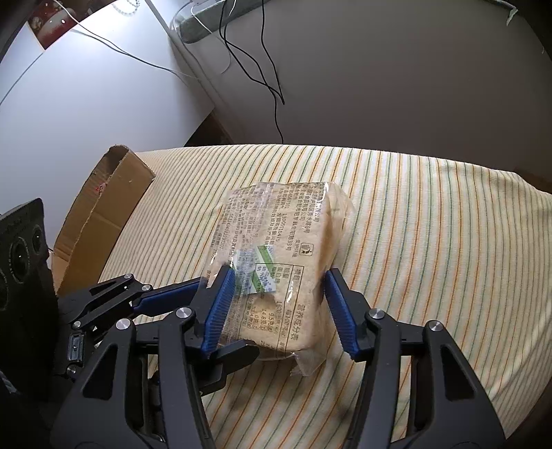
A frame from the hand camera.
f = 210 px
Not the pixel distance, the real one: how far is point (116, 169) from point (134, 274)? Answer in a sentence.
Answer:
In the real scene, point (116, 169) and point (134, 274) are separated by 14.3 cm, point to point.
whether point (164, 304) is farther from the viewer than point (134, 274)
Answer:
No.
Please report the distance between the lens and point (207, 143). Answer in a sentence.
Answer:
The distance from the camera to point (207, 143) is 69.5 cm.
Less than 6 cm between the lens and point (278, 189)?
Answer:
No.
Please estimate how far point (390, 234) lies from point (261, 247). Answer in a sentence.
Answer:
Taking depth into account, point (390, 234) and point (261, 247) are 8.8 cm apart.
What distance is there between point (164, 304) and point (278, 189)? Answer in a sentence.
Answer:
The segment joining point (164, 304) and point (278, 189) has a length of 11.0 cm.
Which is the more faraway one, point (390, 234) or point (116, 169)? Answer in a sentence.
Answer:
From the camera's viewpoint, the farther of point (390, 234) and point (116, 169) is point (116, 169).
